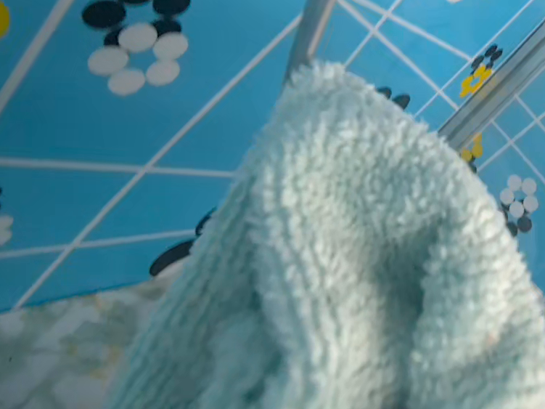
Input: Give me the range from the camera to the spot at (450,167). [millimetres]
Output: 74
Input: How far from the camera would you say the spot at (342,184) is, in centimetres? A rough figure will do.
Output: 8
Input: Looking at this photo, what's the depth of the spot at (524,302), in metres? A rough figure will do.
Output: 0.07
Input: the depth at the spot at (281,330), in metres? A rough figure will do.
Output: 0.08
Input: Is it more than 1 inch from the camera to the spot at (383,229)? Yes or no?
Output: Yes.
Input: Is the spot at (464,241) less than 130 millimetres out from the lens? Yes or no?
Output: Yes.
